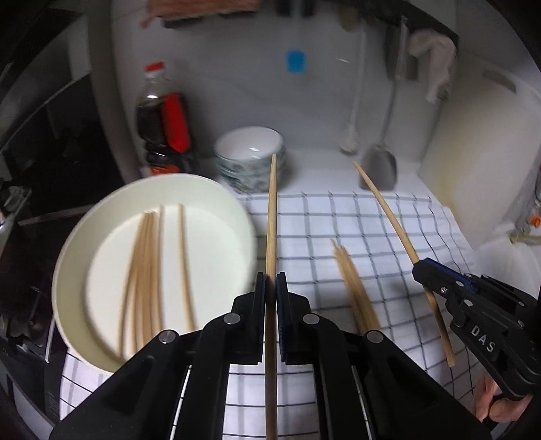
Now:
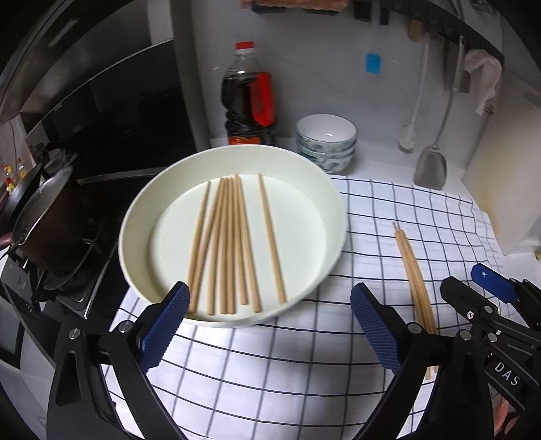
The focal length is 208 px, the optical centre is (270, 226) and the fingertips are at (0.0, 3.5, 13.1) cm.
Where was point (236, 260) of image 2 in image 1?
[153, 302]
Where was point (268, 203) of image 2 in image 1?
[186, 236]
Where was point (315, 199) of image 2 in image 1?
[233, 226]
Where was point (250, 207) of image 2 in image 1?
[167, 243]
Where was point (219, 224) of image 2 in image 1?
[140, 263]
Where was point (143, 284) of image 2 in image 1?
[79, 339]
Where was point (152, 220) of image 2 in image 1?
[84, 265]
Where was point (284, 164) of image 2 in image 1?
[198, 192]
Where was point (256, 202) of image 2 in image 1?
[174, 236]
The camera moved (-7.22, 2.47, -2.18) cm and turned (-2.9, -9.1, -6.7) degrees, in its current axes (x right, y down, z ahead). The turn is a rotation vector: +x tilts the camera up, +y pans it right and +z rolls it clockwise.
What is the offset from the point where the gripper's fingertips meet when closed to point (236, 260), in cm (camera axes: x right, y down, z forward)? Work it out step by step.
Same point in image 1: (153, 302)
Lens distortion: too large to triangulate
Estimated depth ≈ 25.5 cm
Right of the camera ≈ -4.3 cm
Down from the camera ≈ 4.3 cm
Offset = (right, down, depth) − fingertips = (-4.3, 4.3, 25.5) − (0.0, 3.5, 13.1) = (-4.3, 0.8, 12.4) cm
Between the fingers? no
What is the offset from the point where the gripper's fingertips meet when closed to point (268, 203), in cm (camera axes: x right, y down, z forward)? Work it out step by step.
Same point in image 1: (186, 236)
Lens distortion: too large to triangulate
Estimated depth ≈ 32.0 cm
Right of the camera = (x − centre x) × depth / focal length = (268 − 270) × 32.0 / 208 = -0.3 cm
Down from the camera = (y − centre y) × depth / focal length = (203 − 226) × 32.0 / 208 = -3.5 cm
Offset = (right, down, depth) − fingertips = (-0.3, -3.5, 32.0) − (0.0, 3.5, 13.1) = (-0.3, -7.0, 18.9) cm
Between the fingers? no
